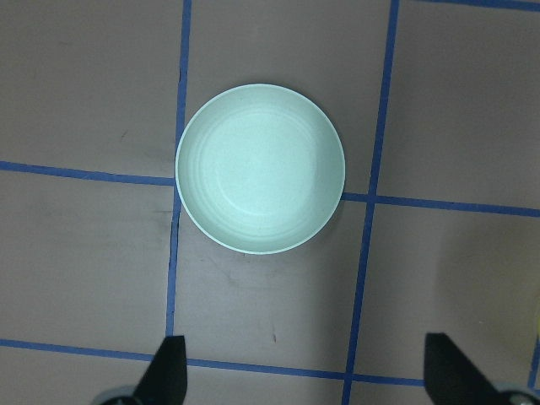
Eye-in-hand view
[request] What's the camera depth reading for point [176, 35]? Report lengths in centimetres.
[reply] 46.7
[request] What's the camera depth reading for point [57, 338]? Report lengths in centimetres.
[reply] 52.5
[request] What's the camera depth reading for point [433, 236]? Report lengths in centimetres.
[reply] 49.3
